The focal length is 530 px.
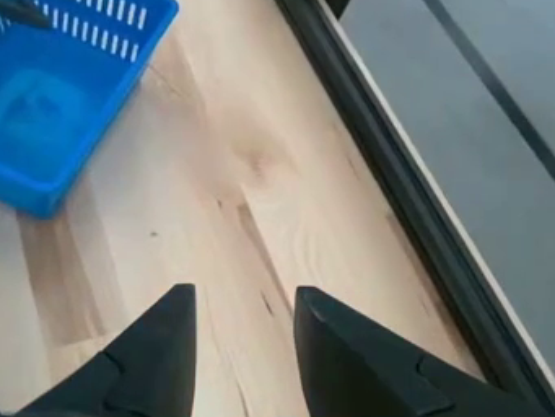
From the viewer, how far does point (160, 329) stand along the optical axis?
0.080 m

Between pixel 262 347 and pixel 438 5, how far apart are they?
2.054m

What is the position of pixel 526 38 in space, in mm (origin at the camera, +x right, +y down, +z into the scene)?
(915, -635, 2132)

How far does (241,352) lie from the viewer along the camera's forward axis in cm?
27.2

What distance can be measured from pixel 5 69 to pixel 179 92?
11.1cm

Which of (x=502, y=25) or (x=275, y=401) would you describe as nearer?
(x=275, y=401)

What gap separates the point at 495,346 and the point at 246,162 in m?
0.175

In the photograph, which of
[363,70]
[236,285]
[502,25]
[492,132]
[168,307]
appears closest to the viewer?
[168,307]

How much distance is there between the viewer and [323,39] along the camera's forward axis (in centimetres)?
39.9

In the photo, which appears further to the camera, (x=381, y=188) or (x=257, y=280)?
(x=381, y=188)

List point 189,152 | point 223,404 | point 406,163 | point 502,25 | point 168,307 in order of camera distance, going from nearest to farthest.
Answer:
point 168,307
point 223,404
point 189,152
point 406,163
point 502,25

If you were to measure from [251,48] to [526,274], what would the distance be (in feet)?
4.496

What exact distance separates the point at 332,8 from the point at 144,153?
0.234 m

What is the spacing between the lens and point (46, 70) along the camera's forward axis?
1.035 feet

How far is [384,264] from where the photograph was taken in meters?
0.331

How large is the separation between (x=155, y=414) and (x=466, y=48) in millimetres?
2123

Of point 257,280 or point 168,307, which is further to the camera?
point 257,280

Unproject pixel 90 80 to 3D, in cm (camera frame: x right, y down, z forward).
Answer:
(-11.9, -8.1, 32.2)

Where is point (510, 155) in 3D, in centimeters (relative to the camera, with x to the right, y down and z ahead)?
(71.0, -16.3, 176.4)

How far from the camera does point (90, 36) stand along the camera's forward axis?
1.083 ft

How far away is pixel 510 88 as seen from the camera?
194.3 cm

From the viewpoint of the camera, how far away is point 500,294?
0.328 m

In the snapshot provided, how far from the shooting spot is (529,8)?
2.244 m
